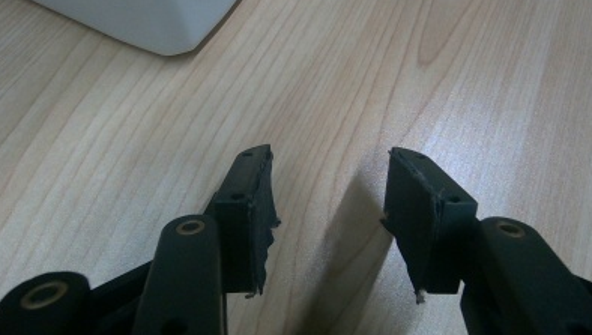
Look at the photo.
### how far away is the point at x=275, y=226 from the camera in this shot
Roughly 10.6 centimeters.

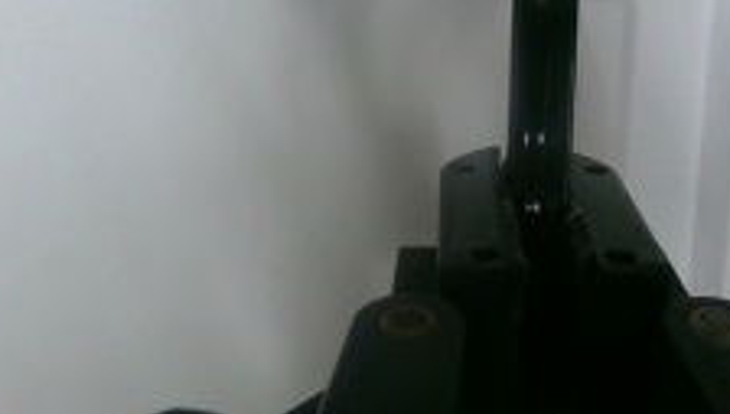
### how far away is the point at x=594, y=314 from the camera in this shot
Roughly 7.6 centimeters.

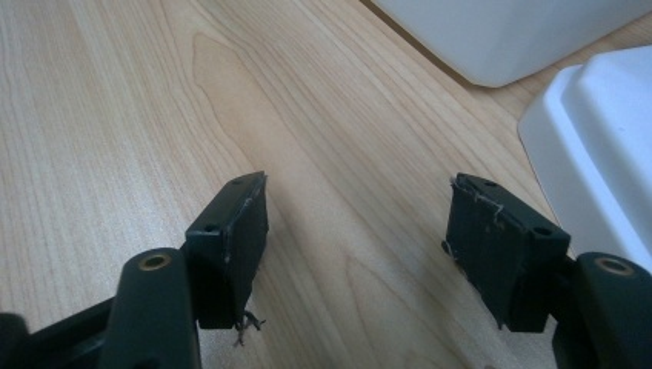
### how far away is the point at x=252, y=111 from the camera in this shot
Roughly 13.4 centimeters.

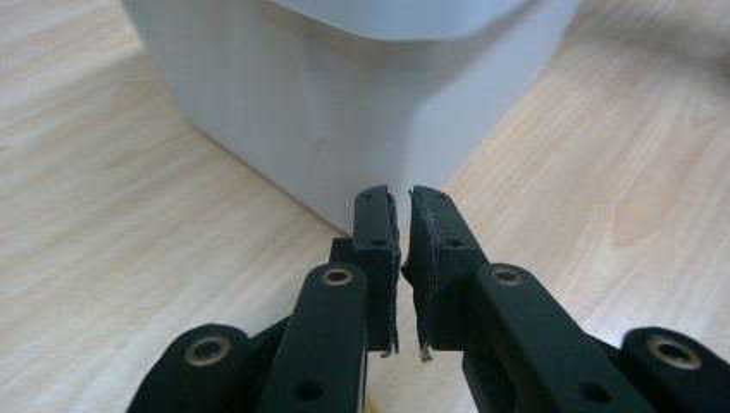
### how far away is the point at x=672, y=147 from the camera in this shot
Roughly 23.3 centimeters.

